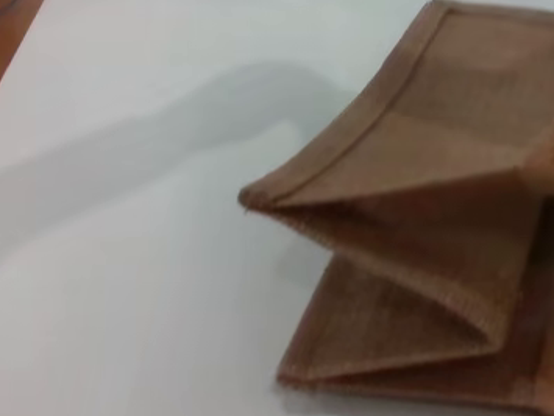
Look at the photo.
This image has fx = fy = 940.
closer to viewer the spot at (501, 245) vs the spot at (250, 147): the spot at (501, 245)
closer to viewer the spot at (99, 245) vs the spot at (522, 384): the spot at (522, 384)
closer to viewer the spot at (184, 111) vs the spot at (390, 301): the spot at (390, 301)
the spot at (67, 259) depth value: 15.7 inches
Euclidean distance the spot at (184, 111) to the spot at (99, 245): 4.2 inches
